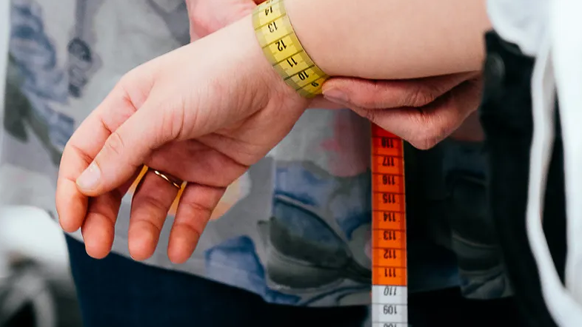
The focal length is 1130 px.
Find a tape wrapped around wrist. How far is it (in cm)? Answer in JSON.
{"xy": [286, 48], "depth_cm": 60.6}
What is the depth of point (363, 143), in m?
0.712
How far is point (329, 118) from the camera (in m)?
0.702
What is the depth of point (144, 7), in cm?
73.3
